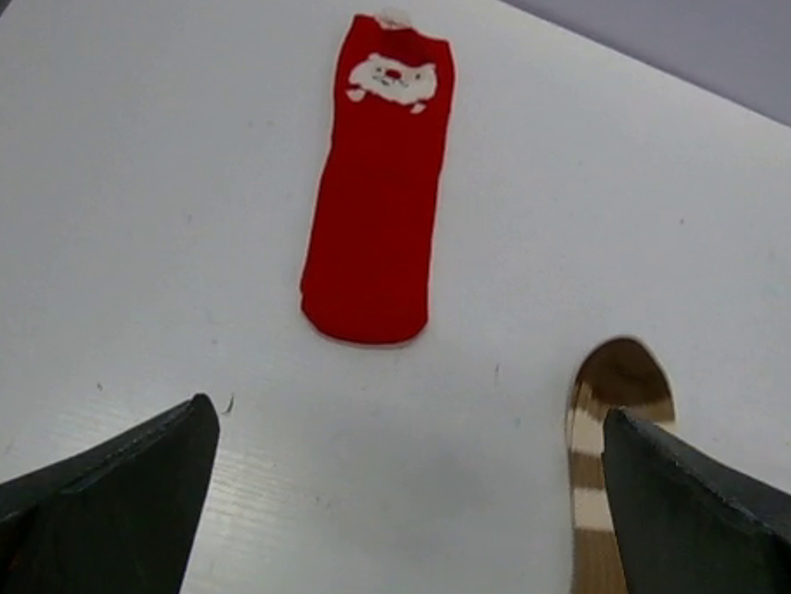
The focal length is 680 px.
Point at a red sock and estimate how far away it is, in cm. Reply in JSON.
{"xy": [365, 281], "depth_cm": 43.0}
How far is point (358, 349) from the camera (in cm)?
41.9
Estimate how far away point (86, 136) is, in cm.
41.7
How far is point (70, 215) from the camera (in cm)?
39.8
